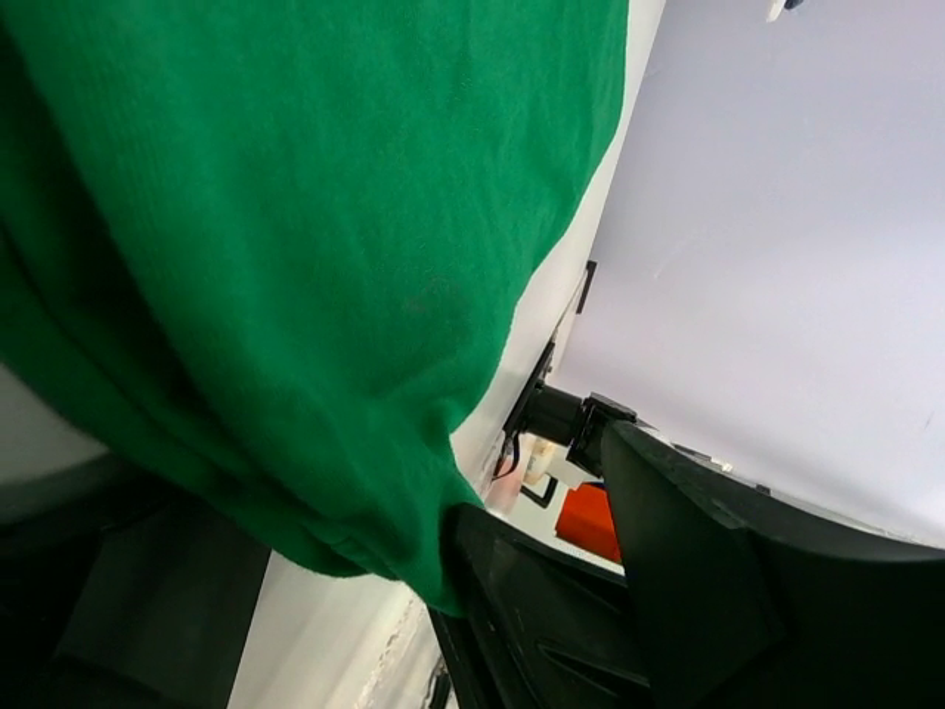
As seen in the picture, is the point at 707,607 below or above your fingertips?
below
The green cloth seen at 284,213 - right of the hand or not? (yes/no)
no
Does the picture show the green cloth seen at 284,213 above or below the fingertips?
above
